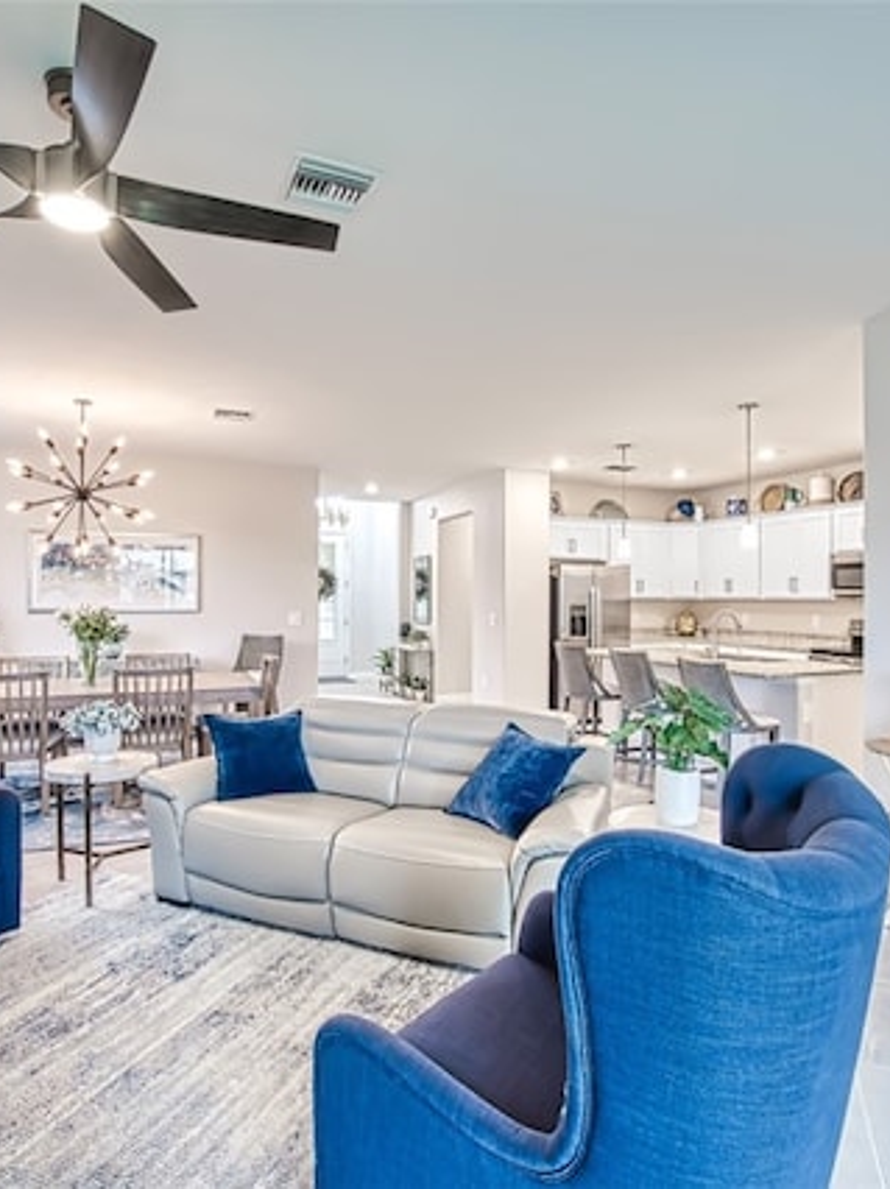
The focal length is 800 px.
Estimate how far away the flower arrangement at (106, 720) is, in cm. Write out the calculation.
Edge pixels: (61, 724), (139, 714)
Physical size ≈ 35.6 cm
Size in pixels = √((139 - 61)² + (724 - 714)²) = 79 px
Depth = focal length · physical size / size in pixels = 800 · 35.6 / 79 = 360.5 cm
